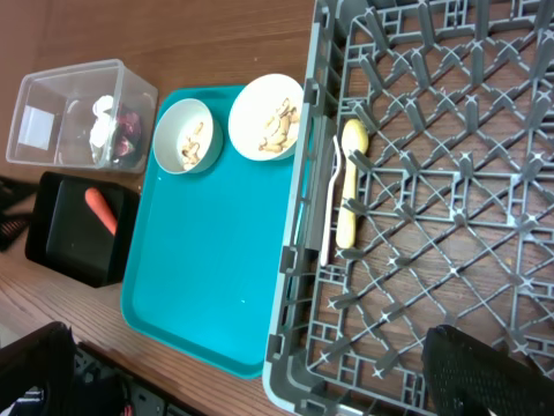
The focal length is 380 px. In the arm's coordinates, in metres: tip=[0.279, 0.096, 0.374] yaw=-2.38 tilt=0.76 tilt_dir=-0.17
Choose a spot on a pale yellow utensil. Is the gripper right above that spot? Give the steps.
Pale yellow utensil: at (356, 140)
Where the gripper would land: (414, 286)
Gap right in the picture ~ -0.052 m
Gap up in the picture ~ 0.169 m
Picture right, in the arm's axes = (cos(yaw), sin(yaw)) = (cos(-2.38), sin(-2.38)) = (-0.724, -0.690)
Picture up, in the arm's axes = (-sin(yaw), cos(yaw)) = (0.690, -0.724)
Move = gap right * picture right + gap up * picture up = -0.052 * (-0.724, -0.690) + 0.169 * (0.690, -0.724) = (0.154, -0.086) m
New position = tip + move = (0.279, 0.096) + (0.154, -0.086) = (0.433, 0.010) m
Length of the move = sqrt(0.154**2 + (-0.086)**2) = 0.176 m
Lined up (within 0.02 m)? 0.176 >= 0.02, so no
